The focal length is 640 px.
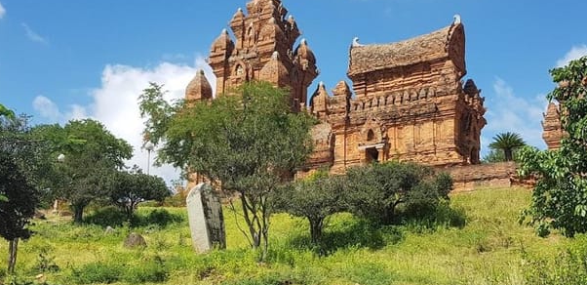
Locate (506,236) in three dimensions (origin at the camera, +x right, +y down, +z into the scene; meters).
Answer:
(6.18, 2.73, 18.37)

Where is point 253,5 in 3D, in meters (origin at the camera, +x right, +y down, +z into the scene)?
(-2.66, -9.03, 42.29)

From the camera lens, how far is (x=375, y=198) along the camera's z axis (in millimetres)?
19760

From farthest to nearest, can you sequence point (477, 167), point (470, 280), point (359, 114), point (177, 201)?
point (177, 201), point (359, 114), point (477, 167), point (470, 280)

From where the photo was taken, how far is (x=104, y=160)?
3462 centimetres

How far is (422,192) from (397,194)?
83cm

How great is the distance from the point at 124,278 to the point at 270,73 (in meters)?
23.2

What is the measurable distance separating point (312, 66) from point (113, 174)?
1773 cm

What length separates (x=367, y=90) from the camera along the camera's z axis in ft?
108

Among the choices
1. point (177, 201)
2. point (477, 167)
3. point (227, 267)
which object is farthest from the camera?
point (177, 201)

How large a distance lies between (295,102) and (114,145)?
14.4 m

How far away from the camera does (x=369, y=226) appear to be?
20.3m

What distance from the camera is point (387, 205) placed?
66.4 ft

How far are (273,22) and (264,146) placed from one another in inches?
953

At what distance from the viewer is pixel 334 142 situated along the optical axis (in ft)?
105

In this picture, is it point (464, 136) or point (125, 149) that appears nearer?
point (464, 136)

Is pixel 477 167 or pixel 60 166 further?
pixel 60 166

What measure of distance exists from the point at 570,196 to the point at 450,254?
6755mm

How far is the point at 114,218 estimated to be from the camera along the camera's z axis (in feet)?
96.4

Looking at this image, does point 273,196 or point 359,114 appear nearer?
point 273,196

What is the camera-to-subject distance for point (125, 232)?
25.0 m

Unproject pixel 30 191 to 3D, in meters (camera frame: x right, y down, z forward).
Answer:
(-5.44, 1.02, 13.32)

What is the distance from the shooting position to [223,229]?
19.3m
